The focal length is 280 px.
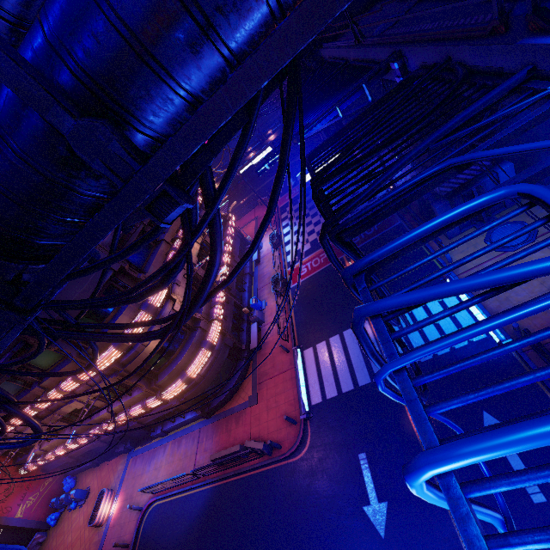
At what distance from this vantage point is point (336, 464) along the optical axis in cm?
1345

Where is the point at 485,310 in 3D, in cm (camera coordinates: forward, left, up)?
(1331, -1017, -173)

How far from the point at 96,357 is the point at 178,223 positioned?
18852 mm

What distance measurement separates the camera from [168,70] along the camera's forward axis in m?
2.22

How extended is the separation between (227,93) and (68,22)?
4.21 feet

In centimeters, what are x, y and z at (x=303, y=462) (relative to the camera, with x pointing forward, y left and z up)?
(1448, -152, -989)

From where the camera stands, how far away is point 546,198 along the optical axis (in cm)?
168

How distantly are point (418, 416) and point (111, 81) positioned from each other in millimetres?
3197

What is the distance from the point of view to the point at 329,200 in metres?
3.61

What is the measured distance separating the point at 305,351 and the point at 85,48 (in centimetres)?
1869

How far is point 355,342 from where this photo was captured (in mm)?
16984

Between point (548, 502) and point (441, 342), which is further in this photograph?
point (548, 502)

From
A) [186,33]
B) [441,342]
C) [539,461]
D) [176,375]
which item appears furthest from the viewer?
[176,375]

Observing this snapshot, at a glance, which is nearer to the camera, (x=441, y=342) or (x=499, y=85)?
(x=441, y=342)

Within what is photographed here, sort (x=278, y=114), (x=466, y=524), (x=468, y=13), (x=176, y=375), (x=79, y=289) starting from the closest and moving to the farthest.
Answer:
(x=466, y=524), (x=468, y=13), (x=79, y=289), (x=176, y=375), (x=278, y=114)

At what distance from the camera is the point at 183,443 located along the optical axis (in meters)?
20.8

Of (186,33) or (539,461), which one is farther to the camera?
(539,461)

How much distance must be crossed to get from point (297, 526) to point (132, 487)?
15.4 metres

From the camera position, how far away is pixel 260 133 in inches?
2056

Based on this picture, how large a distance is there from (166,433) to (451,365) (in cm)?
2609

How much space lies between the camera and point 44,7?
214cm

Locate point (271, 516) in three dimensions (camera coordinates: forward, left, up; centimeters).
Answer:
(1386, 15, -1215)

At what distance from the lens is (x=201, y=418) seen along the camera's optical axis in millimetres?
21125
